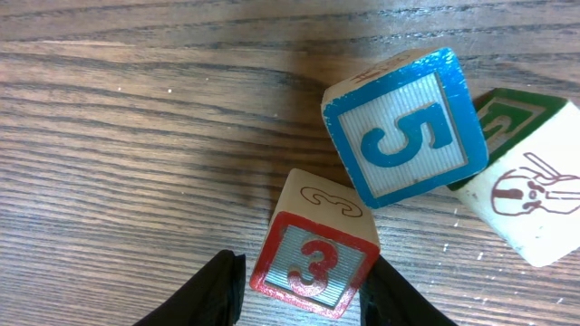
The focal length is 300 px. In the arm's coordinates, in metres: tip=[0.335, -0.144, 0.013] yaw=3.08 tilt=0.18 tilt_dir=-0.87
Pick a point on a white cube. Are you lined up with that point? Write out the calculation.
White cube: pixel (531, 199)
Going straight down, the gripper lands at: (288, 267)
Offset right in the image ≈ 0.058 m
Offset up in the image ≈ 0.034 m
Image right, in the arm's axes = (cos(yaw), sin(yaw)) = (cos(3.08), sin(3.08)) = (-0.998, 0.062)
Image up, in the arm's axes = (-sin(yaw), cos(yaw)) = (-0.062, -0.998)
Move = offset right · image right + offset up · image up = 0.058 · (-0.998, 0.062) + 0.034 · (-0.062, -0.998) = (-0.060, -0.030) m
New position = tip + move = (0.335, -0.144) + (-0.060, -0.030) = (0.275, -0.174) m
Length of the move = √((-0.060)² + (-0.030)²) = 0.067 m
Lined up (within 0.02 m)? 0.067 ≥ 0.02, so no
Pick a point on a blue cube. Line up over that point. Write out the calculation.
Blue cube: pixel (404, 131)
Going straight down, the gripper lands at: (288, 267)
Offset right in the image ≈ 0.027 m
Offset up in the image ≈ 0.049 m
Image right, in the arm's axes = (cos(yaw), sin(yaw)) = (cos(3.08), sin(3.08)) = (-0.998, 0.062)
Image up, in the arm's axes = (-sin(yaw), cos(yaw)) = (-0.062, -0.998)
Move = offset right · image right + offset up · image up = 0.027 · (-0.998, 0.062) + 0.049 · (-0.062, -0.998) = (-0.030, -0.047) m
New position = tip + move = (0.335, -0.144) + (-0.030, -0.047) = (0.305, -0.191) m
Length of the move = √((-0.030)² + (-0.047)²) = 0.056 m
Lined up already (within 0.02 m)? 0.056 ≥ 0.02, so no
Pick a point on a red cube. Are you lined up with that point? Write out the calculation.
Red cube: pixel (312, 263)
Going straight down, the gripper lands at: (288, 267)
Offset right in the image ≈ 0.007 m
Offset up in the image ≈ 0.009 m
Image right, in the arm's axes = (cos(yaw), sin(yaw)) = (cos(3.08), sin(3.08)) = (-0.998, 0.062)
Image up, in the arm's axes = (-sin(yaw), cos(yaw)) = (-0.062, -0.998)
Move = offset right · image right + offset up · image up = 0.007 · (-0.998, 0.062) + 0.009 · (-0.062, -0.998) = (-0.008, -0.009) m
New position = tip + move = (0.335, -0.144) + (-0.008, -0.009) = (0.327, -0.153) m
Length of the move = √((-0.008)² + (-0.009)²) = 0.012 m
Lined up (within 0.02 m)? 0.012 < 0.02, so yes
